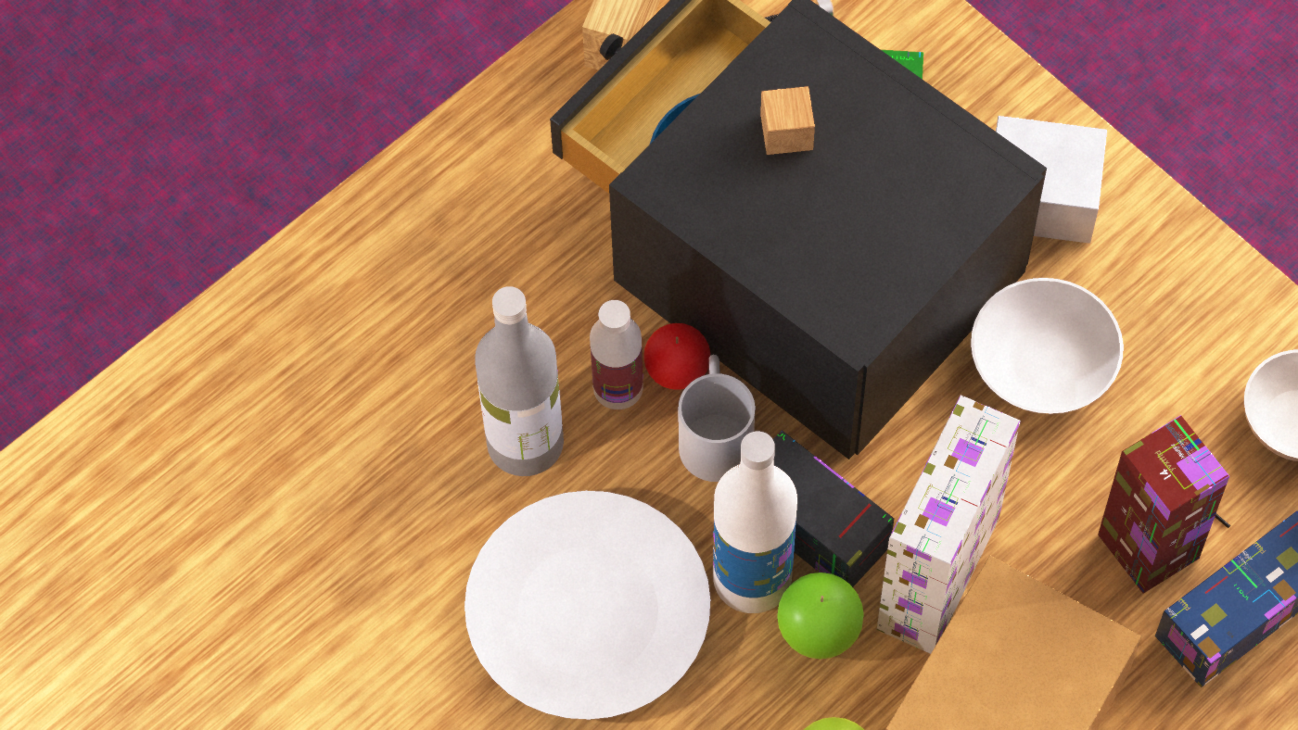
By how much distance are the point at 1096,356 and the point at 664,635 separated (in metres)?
0.520

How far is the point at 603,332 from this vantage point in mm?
3026

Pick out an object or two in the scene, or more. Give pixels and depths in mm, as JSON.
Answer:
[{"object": "cube", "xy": [787, 120], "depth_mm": 3008}]

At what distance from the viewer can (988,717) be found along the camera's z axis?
9.499ft

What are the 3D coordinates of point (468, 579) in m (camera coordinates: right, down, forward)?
(-0.173, 0.206, 3.040)

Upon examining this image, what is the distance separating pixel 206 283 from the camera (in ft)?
14.003

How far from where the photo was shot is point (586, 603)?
3048mm

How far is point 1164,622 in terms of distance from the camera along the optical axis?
298.5 centimetres

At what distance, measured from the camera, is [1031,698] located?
9.525 ft

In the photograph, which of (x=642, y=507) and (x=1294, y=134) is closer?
(x=642, y=507)

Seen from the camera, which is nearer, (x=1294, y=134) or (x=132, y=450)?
(x=132, y=450)

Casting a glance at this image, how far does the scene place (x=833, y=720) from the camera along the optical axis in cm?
293.0

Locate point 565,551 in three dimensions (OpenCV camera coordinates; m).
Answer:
(-0.081, 0.181, 3.072)

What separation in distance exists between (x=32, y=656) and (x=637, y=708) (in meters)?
0.583

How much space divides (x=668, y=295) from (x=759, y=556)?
1.101 ft

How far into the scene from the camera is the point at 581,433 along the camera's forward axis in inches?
123.33

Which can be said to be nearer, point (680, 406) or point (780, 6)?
point (680, 406)

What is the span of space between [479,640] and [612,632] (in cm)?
12.8
